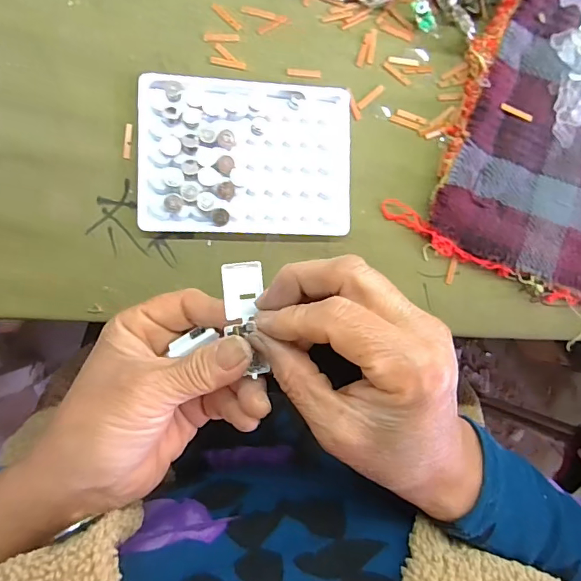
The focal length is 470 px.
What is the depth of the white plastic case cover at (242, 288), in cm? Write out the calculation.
Endpoints: (241, 262), (241, 321)
True size ≈ 2.9 cm
Apparent size = 321 − 262 = 59 px
Depth = focal length × true size / apparent size = 470 × 2.9 / 59 = 23.1 cm
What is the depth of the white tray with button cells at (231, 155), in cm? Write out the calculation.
Endpoints: (137, 154), (349, 154)
True size ≈ 13.1 cm
Apparent size = 349 − 137 = 212 px
Depth = focal length × true size / apparent size = 470 × 13.1 / 212 = 29.0 cm
